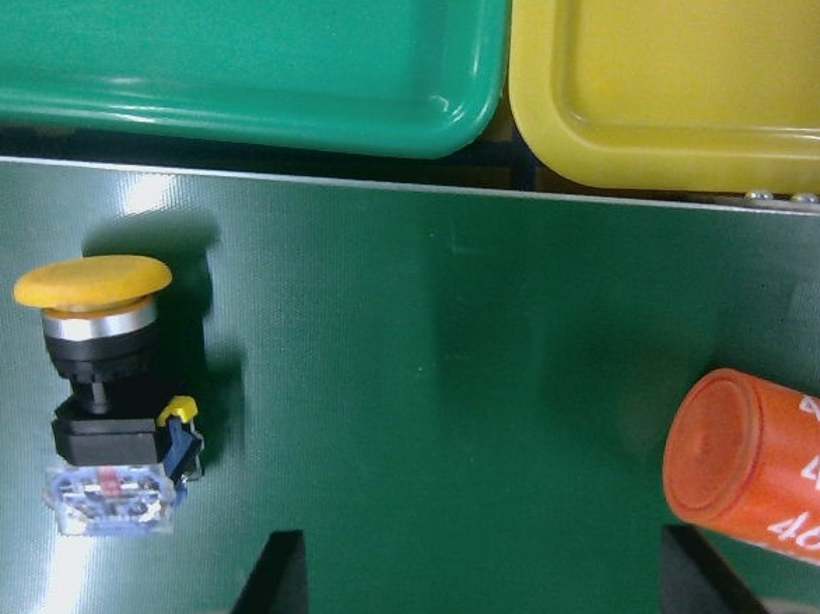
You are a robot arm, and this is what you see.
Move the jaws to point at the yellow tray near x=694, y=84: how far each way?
Right by 8.9 centimeters, up by 13.5 centimeters.
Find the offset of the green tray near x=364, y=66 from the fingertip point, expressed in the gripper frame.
Left by 3.7 centimeters, up by 14.1 centimeters, forward by 10.1 centimeters.
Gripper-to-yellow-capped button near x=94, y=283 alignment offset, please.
Left by 9.8 centimeters, up by 6.5 centimeters.
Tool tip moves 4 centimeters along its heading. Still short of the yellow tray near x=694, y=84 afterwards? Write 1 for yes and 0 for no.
1
